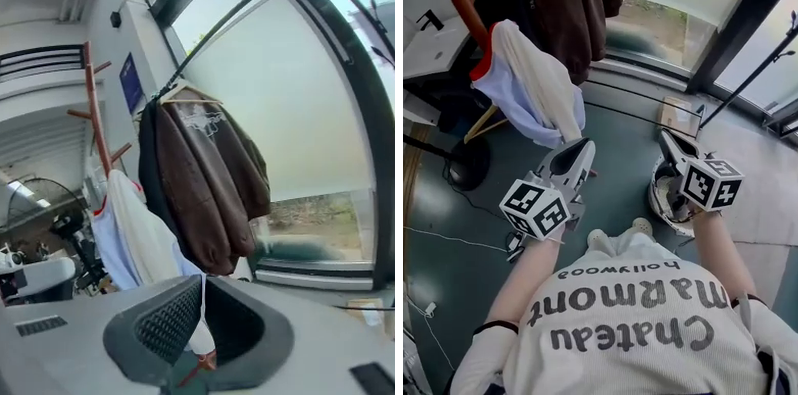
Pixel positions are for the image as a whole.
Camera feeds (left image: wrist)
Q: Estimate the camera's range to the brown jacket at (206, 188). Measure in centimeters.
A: 53.2 centimeters
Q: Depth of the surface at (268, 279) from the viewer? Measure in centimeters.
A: 109.3 centimeters
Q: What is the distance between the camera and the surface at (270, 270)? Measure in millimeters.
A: 1126 millimeters
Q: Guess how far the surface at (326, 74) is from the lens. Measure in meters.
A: 0.501 meters
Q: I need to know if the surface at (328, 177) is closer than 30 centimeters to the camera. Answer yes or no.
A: No
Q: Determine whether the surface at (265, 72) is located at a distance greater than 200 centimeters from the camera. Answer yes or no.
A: No
